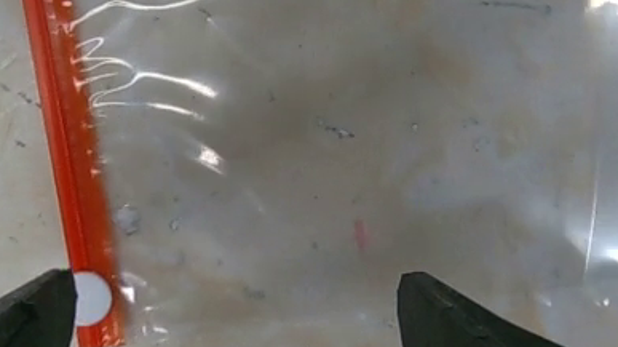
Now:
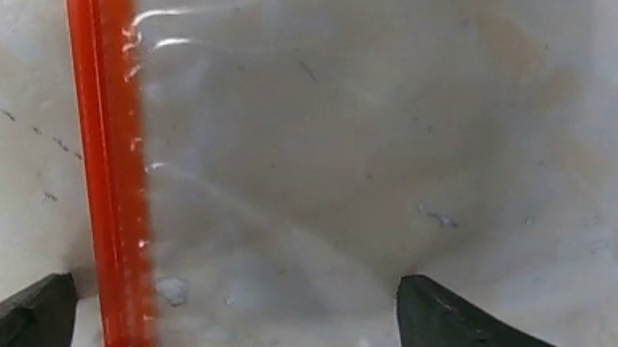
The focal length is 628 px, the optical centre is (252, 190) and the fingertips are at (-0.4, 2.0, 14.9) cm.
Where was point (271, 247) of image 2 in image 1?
[202, 172]
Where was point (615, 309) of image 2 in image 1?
[511, 203]
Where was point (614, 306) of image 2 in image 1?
[509, 200]
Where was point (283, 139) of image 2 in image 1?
[198, 74]
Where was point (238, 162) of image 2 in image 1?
[165, 97]
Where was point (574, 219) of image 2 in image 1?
[453, 121]
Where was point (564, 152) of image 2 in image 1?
[429, 61]
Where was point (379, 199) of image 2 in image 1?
[284, 118]
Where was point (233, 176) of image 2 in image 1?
[163, 110]
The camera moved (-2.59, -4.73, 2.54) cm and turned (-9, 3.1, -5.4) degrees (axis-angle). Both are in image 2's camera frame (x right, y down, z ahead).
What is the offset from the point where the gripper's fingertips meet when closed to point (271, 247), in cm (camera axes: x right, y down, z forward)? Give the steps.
Same point in image 1: (202, 172)
Lens distortion: small
With the camera's turn undone = (202, 172) rotated by (9, -3.1, 5.4) degrees = (173, 65)
Shift in y = 65 - 247 = -182 px
Pixels from centre = 65 - 190 = -125 px
Depth = (focal length · move down - pixels from centre · move ahead) / shift = (628 · (-4.73) - (-125) · 2.54) / (-182) = (-2970.44 - (-317.5)) / (-182) = -2652.94 / (-182) = 14.6 cm
Right of the camera = (x - centre x) · depth / focal length = (271 - 252) · 14.6 / 628 = 0.4 cm
Down from the camera = (y - centre y) · depth / focal length = (247 - 190) · 14.6 / 628 = 1.3 cm
Offset = (right, down, depth) - fingertips = (0.4, 1.3, 14.6) - (-0.4, 2.0, 14.9) = (0.8, -0.7, -0.3) cm
Would closing now pinch that exact spot? yes
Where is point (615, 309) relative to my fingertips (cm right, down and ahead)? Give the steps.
Same point in image 1: (511, 203)
Lens distortion: small
With the camera's turn undone = (511, 203) rotated by (9, -3.1, 5.4) degrees = (476, 127)
Shift in y = 127 - 309 = -182 px
Pixels from centre = 127 - 190 = -63 px
Depth = (focal length · move down - pixels from centre · move ahead) / shift = (628 · (-4.73) - (-63) · 2.54) / (-182) = (-2970.44 - (-160.02)) / (-182) = -2810.42 / (-182) = 15.4 cm
Right of the camera = (x - centre x) · depth / focal length = (615 - 252) · 15.4 / 628 = 8.9 cm
Down from the camera = (y - centre y) · depth / focal length = (309 - 190) · 15.4 / 628 = 2.9 cm
Offset = (right, down, depth) - fingertips = (8.9, 2.9, 15.4) - (-0.4, 2.0, 14.9) = (9.3, 0.9, 0.5) cm
Would closing now pinch that exact spot? no
